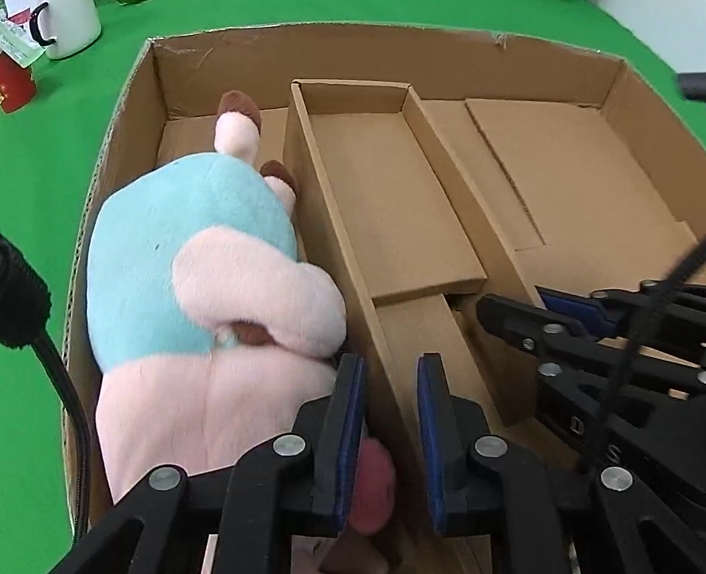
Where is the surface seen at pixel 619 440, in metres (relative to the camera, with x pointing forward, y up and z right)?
(0.082, -0.040, 0.065)

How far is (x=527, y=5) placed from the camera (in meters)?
0.578

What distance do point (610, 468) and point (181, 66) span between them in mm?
336

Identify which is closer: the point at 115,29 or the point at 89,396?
the point at 89,396

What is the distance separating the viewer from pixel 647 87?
292mm

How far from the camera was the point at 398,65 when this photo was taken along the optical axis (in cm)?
30.1

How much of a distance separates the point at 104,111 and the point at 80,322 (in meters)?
0.306

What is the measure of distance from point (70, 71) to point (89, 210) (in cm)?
40.8

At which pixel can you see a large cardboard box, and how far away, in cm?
(391, 34), 27.7 cm

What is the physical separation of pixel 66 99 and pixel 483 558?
52.5 cm

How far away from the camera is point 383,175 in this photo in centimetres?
21.9

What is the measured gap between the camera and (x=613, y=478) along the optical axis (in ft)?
0.201

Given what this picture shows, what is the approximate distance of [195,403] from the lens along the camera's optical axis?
0.105m

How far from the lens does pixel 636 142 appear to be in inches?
12.78

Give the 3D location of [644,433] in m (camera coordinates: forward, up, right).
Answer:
(0.079, -0.039, 0.072)

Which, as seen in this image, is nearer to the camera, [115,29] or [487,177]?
[487,177]

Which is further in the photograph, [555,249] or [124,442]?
[555,249]

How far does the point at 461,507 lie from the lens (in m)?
0.065

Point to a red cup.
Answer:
(7,80)

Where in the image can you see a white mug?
(66, 14)
